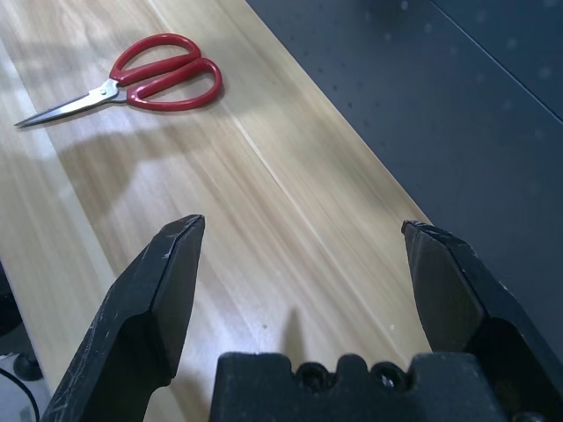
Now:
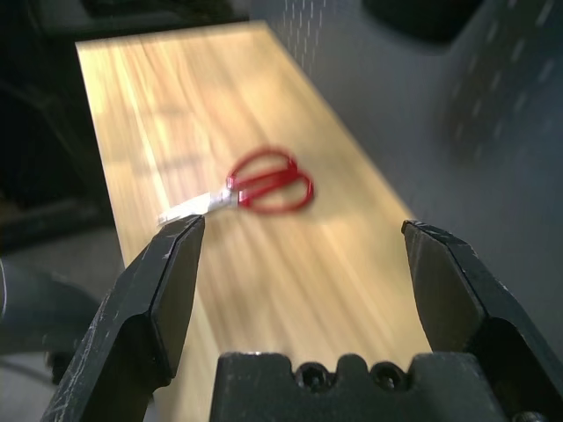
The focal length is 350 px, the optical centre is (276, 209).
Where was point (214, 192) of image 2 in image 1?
[95, 88]
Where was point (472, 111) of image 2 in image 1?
out of view
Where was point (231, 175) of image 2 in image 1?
[118, 68]
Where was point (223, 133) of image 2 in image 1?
[102, 18]
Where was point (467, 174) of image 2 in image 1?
[392, 37]
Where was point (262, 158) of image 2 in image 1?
[157, 49]
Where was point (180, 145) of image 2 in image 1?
[44, 33]
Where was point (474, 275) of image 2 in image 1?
on the gripper
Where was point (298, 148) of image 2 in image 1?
[201, 36]
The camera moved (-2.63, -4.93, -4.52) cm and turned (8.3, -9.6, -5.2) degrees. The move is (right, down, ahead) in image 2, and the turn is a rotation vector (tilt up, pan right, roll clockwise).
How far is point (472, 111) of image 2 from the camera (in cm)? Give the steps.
In image 1: out of view, so can't triangulate
Depth by eye ≈ 27.4 cm
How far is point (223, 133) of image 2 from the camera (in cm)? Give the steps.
In image 1: (102, 18)
Lens distortion: small
With the camera's turn undone = (102, 18) rotated by (-8.3, 9.6, 5.2) degrees = (192, 78)
Shift in y = 78 - 133 = -55 px
Pixels from centre = 78 - 209 = -131 px
Depth = (focal length × move down - pixels from centre × move ahead) / shift = (350 × (-4.93) - (-131) × (-4.52)) / (-55) = (-1725.5 - 592.12) / (-55) = -2317.62 / (-55) = 42.1 cm
